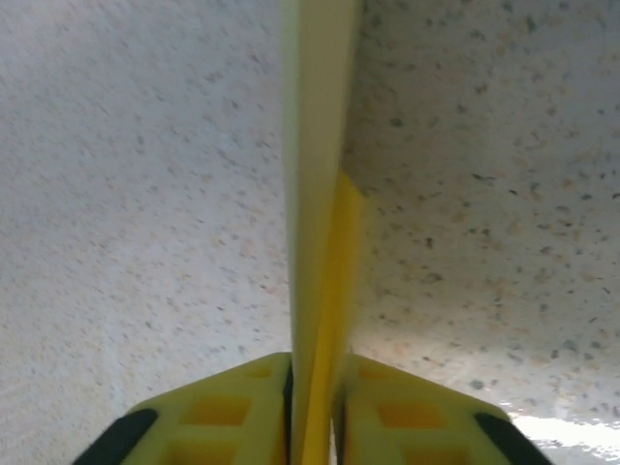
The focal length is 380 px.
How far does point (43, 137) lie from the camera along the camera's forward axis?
0.883 ft

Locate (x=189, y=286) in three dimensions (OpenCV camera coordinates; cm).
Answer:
(-6.3, 2.8, 19.5)

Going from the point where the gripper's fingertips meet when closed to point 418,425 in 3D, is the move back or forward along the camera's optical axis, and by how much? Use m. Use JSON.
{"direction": "back", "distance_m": 0.028}

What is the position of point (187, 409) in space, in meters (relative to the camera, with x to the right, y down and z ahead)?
(-0.021, 0.030, 0.063)

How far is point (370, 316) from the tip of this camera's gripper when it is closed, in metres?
0.052

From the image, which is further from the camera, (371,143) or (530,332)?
(371,143)

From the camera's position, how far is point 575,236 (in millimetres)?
104

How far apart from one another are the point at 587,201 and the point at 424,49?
2.61 inches

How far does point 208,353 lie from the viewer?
19.2 centimetres

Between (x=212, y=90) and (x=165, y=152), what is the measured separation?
0.045 meters

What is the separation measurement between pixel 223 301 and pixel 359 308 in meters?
0.073

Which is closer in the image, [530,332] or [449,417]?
[449,417]

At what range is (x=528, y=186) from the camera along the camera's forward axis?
10.9 cm

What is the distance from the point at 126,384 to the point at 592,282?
25.3 cm

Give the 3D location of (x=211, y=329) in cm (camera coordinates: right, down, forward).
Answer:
(-5.0, 4.9, 19.0)

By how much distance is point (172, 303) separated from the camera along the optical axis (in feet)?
0.671

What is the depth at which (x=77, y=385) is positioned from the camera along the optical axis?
27.7cm

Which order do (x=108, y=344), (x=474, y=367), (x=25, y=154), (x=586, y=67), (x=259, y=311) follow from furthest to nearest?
(x=25, y=154), (x=108, y=344), (x=259, y=311), (x=474, y=367), (x=586, y=67)

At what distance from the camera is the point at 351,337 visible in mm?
146

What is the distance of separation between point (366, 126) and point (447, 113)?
0.028 meters

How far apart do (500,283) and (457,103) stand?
0.188 ft

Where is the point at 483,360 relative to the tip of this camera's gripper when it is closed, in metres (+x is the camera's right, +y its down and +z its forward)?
(0.055, 0.007, 0.027)

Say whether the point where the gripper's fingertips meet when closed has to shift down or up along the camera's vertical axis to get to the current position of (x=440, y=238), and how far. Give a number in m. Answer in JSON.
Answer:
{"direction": "up", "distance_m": 0.032}

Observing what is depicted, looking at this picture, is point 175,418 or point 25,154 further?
point 25,154

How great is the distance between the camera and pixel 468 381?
4.86 inches

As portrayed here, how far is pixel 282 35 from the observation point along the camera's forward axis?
149 mm

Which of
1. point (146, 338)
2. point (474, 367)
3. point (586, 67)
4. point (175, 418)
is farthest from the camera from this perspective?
point (146, 338)
